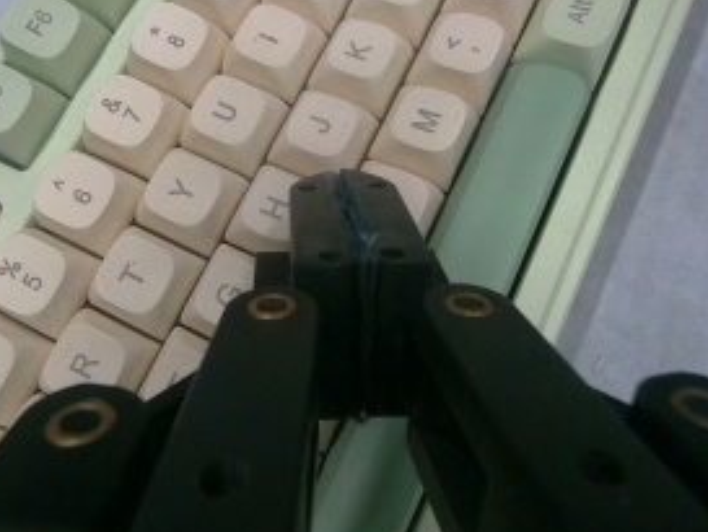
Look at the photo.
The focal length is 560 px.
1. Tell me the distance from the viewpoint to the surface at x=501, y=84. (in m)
The camera is 0.118 m from the surface at x=501, y=84.
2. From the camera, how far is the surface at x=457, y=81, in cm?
Close to 11.4 cm.
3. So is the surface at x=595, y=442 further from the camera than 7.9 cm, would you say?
No.
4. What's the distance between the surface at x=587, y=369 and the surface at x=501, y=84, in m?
Best guess: 0.064 m.
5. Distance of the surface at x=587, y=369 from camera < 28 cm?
Yes.
